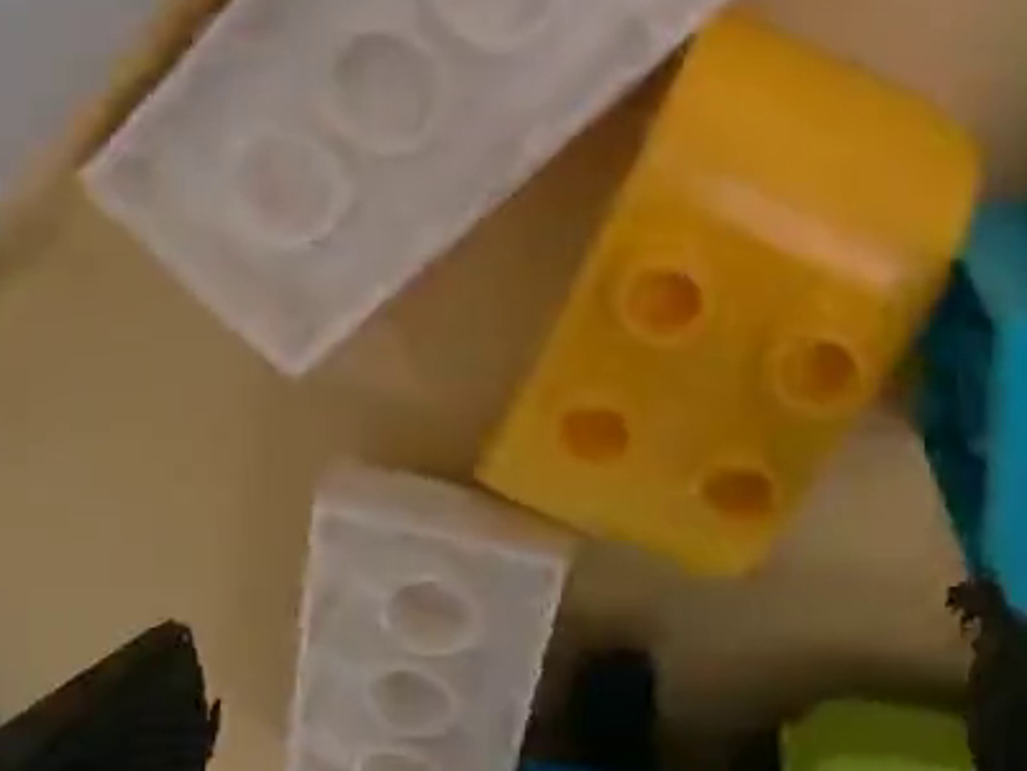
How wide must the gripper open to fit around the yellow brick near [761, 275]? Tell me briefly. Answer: In reality, the yellow brick near [761, 275] is 31 millimeters wide.
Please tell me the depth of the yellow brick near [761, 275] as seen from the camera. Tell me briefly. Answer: The yellow brick near [761, 275] has a depth from the camera of 97 millimeters.
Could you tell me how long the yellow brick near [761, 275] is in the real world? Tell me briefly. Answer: The overall length of the yellow brick near [761, 275] works out to 56 millimeters.
